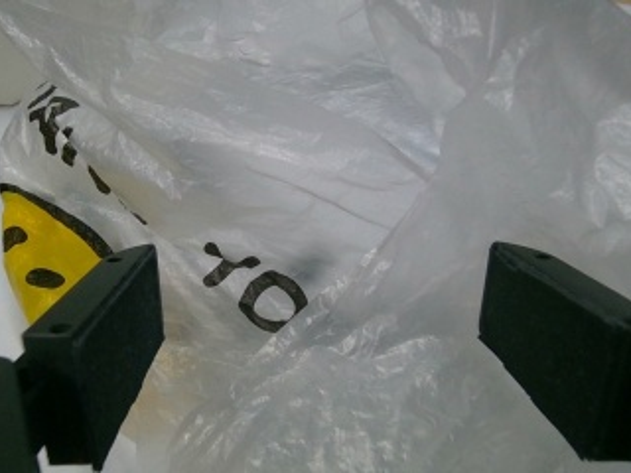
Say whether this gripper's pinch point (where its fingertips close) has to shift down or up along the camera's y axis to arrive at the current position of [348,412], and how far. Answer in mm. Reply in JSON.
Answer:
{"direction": "down", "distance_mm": 51}

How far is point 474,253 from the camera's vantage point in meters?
0.181

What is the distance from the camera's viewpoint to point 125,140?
148mm

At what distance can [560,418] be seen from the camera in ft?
0.258

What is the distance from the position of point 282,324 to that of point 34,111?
0.131 meters

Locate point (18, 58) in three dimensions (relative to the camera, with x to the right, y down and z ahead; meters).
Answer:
(-0.207, -0.125, 0.282)

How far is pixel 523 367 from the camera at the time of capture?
3.47 inches

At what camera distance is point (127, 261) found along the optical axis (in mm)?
87

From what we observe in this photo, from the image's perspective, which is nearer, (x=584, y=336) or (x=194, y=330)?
(x=584, y=336)

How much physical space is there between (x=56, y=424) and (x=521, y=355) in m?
0.085

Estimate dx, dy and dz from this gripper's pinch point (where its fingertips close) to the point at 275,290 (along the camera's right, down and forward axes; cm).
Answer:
(-1.5, 1.1, 4.2)

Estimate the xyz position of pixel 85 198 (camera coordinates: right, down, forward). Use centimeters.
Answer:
(-9.3, -1.6, 16.6)

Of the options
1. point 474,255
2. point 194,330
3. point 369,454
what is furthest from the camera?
point 474,255

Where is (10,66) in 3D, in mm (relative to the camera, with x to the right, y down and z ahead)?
(-212, -119, 280)

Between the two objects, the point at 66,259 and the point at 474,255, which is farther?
the point at 474,255

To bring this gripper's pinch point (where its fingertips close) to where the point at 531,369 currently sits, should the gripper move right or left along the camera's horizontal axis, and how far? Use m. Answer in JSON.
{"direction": "right", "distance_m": 0.041}

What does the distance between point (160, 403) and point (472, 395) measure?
107 millimetres

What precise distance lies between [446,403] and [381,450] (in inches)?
1.07

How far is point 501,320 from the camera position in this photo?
0.095 m

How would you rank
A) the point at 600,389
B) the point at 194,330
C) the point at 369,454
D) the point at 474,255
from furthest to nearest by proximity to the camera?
1. the point at 474,255
2. the point at 194,330
3. the point at 369,454
4. the point at 600,389

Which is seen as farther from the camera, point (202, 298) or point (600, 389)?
point (202, 298)

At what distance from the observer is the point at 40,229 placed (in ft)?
0.504

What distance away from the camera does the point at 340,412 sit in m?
0.145

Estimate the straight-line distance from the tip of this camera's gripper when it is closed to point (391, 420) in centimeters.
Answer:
6.5

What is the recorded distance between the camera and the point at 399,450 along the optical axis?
0.453 feet
